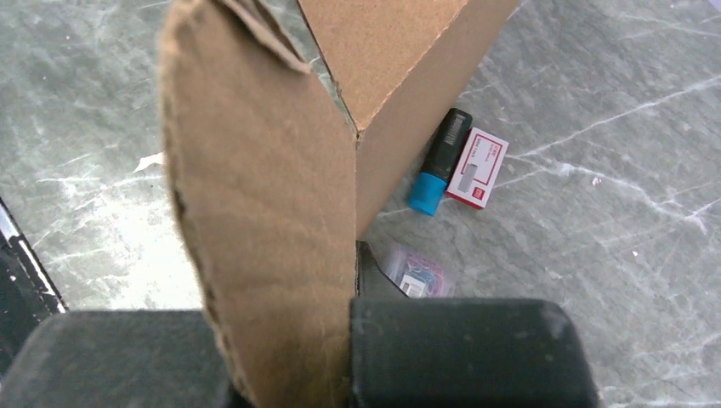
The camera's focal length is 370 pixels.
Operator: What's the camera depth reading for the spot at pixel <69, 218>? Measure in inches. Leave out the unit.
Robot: 12.4
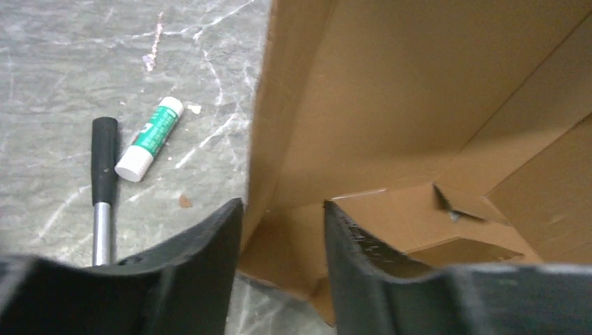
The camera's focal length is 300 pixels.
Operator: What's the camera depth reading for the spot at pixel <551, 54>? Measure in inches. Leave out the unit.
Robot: 7.5
